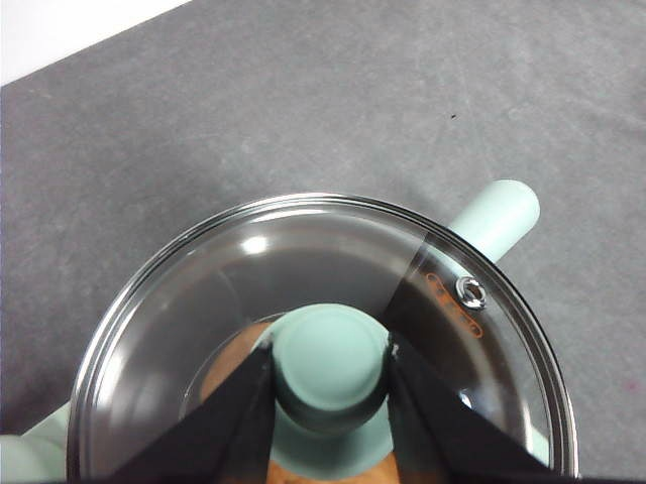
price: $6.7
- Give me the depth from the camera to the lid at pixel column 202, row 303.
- 0.188 meters
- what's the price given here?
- the price given is $6.7.
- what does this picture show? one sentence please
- a dark gripper is at the pale green knob of a clear lid on a pan with pale green handles, seen from above.
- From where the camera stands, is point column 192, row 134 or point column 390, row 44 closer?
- Point column 192, row 134
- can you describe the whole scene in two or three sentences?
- a round see-through lid with a shiny metal rim and a mint green knob sits on cookware with mint green handles. two dark gripper fingers reach in from the bottom on either side of the knob, and something orange-brown shows through the lid. it all rests on a plain grey surface, with a bit of white in the top left corner.
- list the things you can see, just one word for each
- lid, knob, handles, gripper, surface
